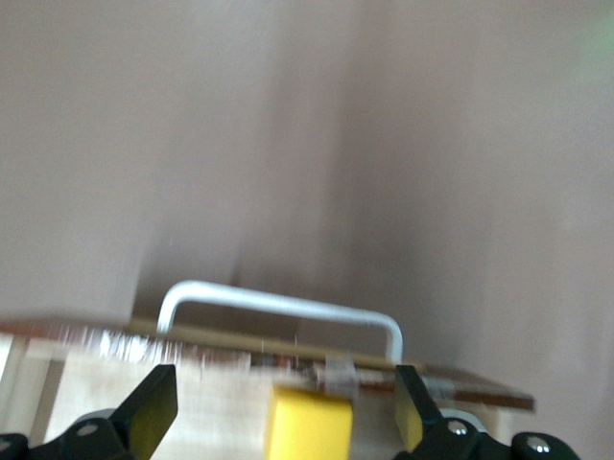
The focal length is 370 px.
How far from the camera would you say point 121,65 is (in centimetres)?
39.4

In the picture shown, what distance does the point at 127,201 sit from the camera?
0.383 m

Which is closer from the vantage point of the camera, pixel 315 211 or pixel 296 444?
pixel 296 444

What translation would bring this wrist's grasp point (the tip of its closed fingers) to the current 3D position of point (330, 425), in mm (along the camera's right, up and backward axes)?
(24, -66, -84)

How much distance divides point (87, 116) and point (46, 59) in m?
0.072

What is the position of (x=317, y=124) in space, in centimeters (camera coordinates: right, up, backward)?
(0.8, 12.6, -42.4)

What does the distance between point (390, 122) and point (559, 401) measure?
389mm

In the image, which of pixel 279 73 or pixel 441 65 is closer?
pixel 279 73

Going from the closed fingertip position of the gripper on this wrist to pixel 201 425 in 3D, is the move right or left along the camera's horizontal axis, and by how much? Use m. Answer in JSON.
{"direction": "left", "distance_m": 0.079}

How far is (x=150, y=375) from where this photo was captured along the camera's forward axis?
140mm

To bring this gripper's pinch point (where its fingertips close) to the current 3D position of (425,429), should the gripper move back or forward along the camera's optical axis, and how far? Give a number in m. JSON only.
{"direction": "back", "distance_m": 0.053}

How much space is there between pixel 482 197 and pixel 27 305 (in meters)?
0.506

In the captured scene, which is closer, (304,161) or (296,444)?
(296,444)

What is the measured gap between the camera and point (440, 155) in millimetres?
446

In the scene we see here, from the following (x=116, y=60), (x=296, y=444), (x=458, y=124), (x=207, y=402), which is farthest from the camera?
(x=458, y=124)

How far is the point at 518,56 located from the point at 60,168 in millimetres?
559

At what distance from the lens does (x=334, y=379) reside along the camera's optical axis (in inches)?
9.20

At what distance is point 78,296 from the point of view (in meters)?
0.368

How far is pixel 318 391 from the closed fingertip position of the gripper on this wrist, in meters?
0.098

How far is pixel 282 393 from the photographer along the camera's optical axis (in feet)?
0.832

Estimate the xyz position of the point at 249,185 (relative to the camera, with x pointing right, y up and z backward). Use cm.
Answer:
(-6.5, 5.3, -40.5)

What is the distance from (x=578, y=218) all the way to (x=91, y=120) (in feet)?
1.918

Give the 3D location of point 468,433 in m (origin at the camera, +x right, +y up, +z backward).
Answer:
(0.043, -0.055, -0.101)

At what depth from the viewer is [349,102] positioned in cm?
43.3

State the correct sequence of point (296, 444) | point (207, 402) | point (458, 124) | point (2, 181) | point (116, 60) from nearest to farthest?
point (296, 444) < point (207, 402) < point (2, 181) < point (116, 60) < point (458, 124)

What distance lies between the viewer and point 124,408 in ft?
0.384

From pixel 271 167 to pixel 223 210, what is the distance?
0.232ft
